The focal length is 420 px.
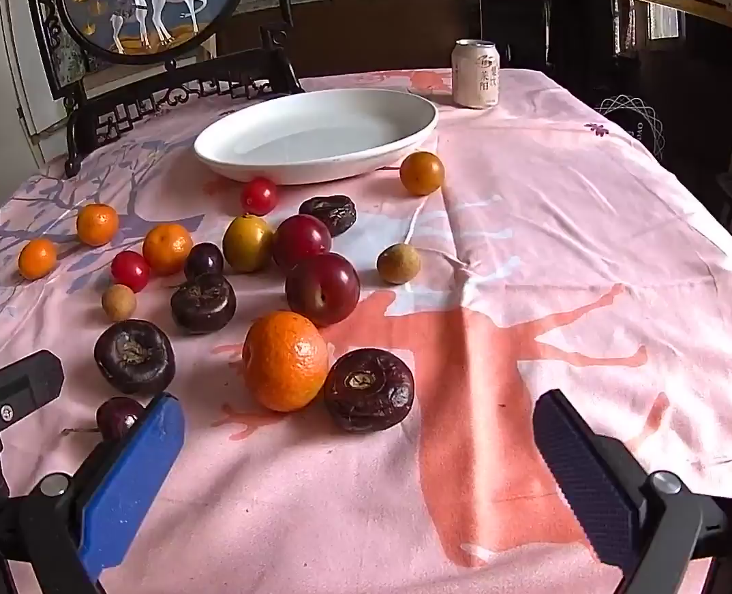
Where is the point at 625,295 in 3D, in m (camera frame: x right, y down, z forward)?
(0.160, 0.001, 0.224)

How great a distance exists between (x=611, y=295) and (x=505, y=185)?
0.487 ft

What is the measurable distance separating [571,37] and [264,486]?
4.372 ft

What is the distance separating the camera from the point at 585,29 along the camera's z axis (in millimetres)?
937

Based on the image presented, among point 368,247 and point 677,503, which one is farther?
point 368,247

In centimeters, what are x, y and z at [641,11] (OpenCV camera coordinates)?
(85.6, -86.1, 85.7)

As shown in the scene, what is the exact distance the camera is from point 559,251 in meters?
0.264

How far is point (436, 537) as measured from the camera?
0.141m

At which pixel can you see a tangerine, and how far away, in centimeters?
[285,359], 17.1 centimeters

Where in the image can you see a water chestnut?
(370, 389)

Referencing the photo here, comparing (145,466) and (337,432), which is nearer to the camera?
(145,466)

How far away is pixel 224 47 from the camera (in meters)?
1.167

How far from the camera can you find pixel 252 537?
145 mm

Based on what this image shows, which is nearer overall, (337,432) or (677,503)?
(677,503)

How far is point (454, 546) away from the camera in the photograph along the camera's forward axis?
0.450ft

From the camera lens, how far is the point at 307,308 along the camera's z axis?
219mm

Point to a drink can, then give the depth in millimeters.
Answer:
(475,73), 476 millimeters

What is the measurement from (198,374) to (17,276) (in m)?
0.274

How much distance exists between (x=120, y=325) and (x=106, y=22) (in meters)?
0.551

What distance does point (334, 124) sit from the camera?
18.57 inches
